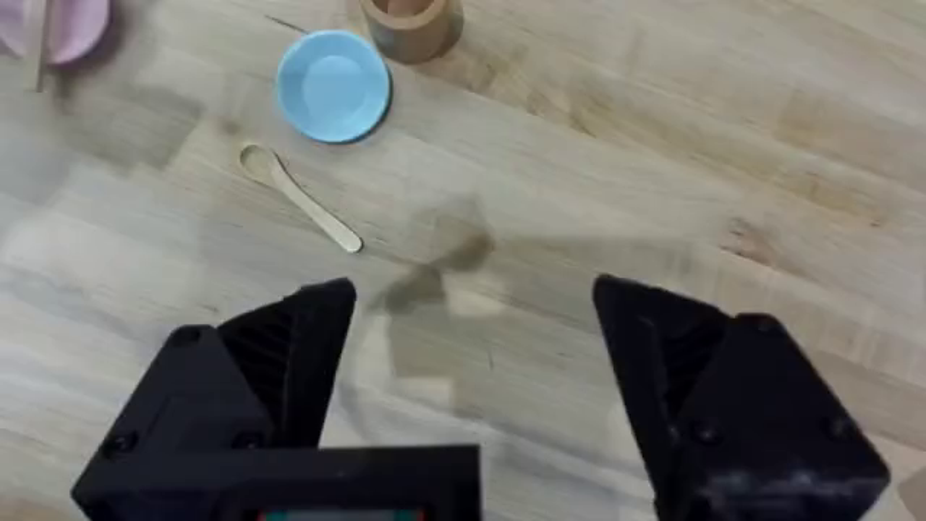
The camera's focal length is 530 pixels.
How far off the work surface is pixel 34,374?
0.0cm.
